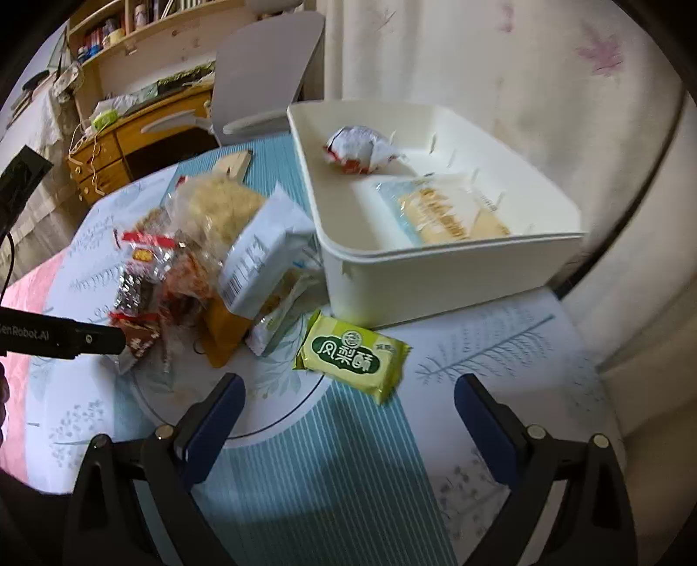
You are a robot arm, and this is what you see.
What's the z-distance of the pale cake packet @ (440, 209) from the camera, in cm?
about 24.3 cm
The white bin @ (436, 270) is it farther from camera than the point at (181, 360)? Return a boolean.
false
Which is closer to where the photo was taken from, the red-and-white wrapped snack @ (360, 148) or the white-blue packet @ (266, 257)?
the white-blue packet
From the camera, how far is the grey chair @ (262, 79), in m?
about 0.570 m
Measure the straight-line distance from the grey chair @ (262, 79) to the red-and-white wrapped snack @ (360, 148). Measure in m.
about 0.622 m
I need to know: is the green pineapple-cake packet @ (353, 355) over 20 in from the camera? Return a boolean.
false
